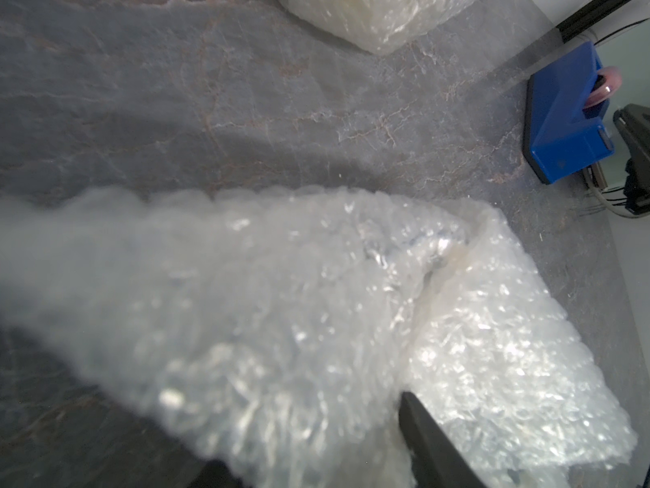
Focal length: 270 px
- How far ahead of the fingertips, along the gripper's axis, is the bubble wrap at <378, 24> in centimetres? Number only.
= 8.7
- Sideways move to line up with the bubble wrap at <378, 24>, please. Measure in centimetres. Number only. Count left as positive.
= -2.0
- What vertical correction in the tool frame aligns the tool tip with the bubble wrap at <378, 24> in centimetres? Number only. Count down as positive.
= -11.5
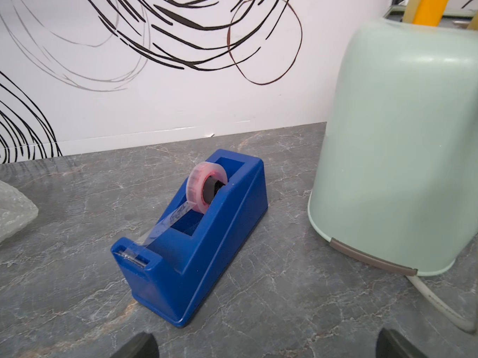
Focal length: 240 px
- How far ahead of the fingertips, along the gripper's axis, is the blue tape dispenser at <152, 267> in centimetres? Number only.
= 6.1
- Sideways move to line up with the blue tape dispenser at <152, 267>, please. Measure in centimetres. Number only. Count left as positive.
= 7.7
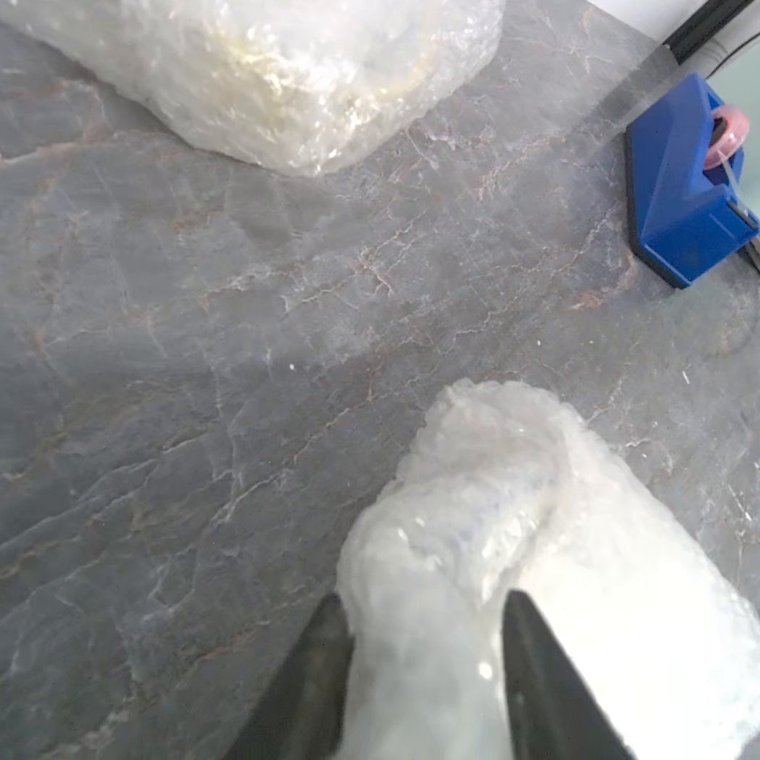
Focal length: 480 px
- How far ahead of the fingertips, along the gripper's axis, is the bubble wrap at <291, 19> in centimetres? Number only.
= 8.5
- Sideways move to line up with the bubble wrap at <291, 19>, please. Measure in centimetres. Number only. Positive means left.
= 3.4
